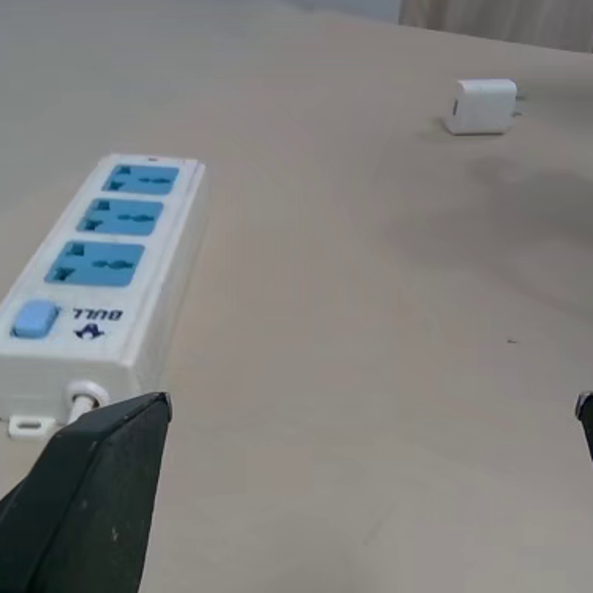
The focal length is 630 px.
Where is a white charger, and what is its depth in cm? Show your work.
Pixel: (483, 108)
Edges: (481, 79), (481, 133)
Apparent span = 133 − 79 = 54 px
Real span ≈ 3.8 cm
Distance from the camera = focal length × real span / apparent span = 630 × 3.8 / 54 = 44.3 cm
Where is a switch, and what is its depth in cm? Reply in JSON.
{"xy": [33, 321], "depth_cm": 21.0}
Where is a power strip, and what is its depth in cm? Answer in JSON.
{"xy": [76, 340], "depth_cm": 21.0}
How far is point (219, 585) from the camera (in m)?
0.179
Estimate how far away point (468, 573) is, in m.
0.185
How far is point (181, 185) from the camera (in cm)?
30.1
